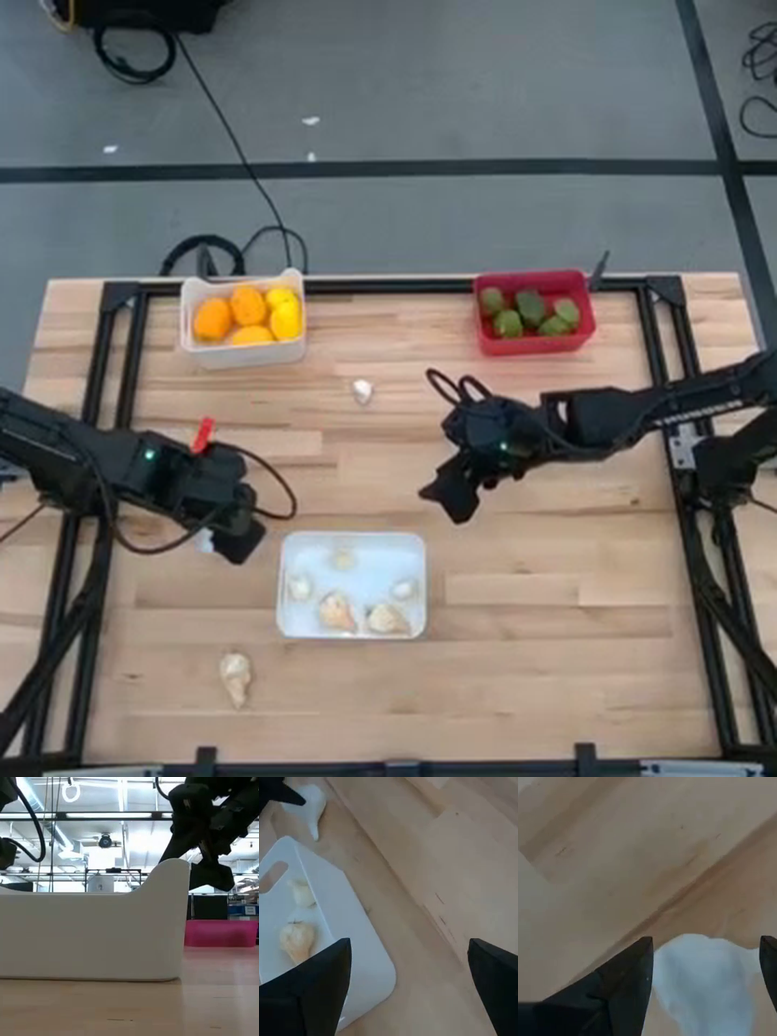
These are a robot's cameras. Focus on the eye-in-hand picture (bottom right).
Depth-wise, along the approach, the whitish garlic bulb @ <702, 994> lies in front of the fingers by 32 millimetres.
